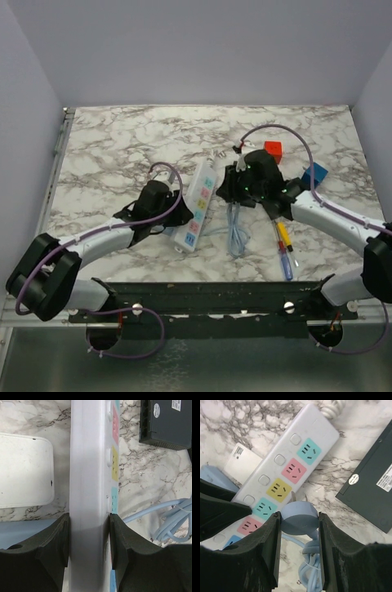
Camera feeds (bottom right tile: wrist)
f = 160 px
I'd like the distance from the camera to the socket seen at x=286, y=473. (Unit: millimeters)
~258 mm
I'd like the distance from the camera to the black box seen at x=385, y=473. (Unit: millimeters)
~246 mm
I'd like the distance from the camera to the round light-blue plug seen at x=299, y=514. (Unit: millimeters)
~131 mm
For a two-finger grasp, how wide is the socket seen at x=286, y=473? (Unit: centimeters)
~3.2 cm
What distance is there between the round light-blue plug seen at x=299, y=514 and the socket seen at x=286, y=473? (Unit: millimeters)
~140 mm
